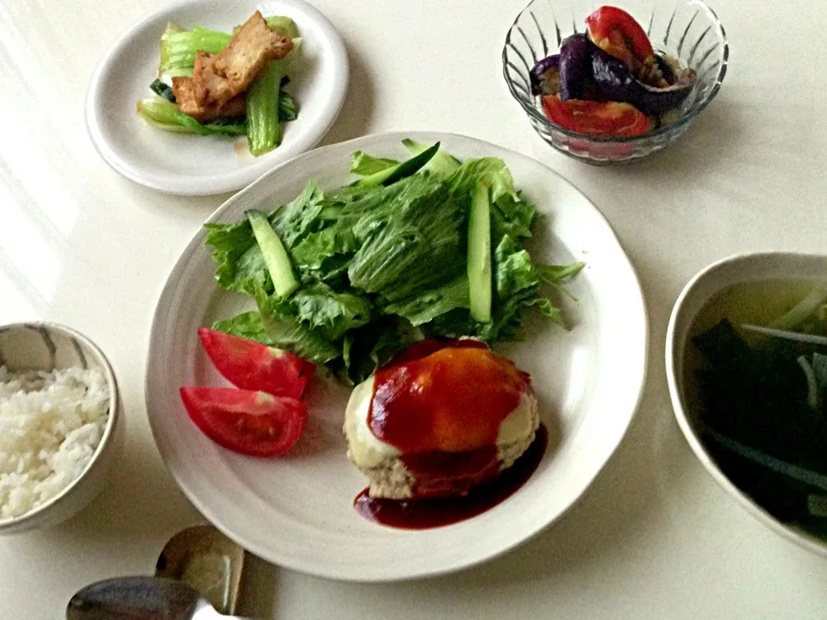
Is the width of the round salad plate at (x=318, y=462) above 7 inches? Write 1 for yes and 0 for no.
1

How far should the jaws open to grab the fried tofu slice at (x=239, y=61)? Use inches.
1.0 inches

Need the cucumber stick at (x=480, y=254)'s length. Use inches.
2.8 inches

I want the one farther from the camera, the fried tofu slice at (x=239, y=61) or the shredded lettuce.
the fried tofu slice

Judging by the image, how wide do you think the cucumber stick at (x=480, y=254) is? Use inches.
0.5 inches

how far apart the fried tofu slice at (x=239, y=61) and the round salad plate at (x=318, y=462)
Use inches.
10.5 inches

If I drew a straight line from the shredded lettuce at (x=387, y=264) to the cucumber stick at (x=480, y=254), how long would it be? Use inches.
1.9 inches

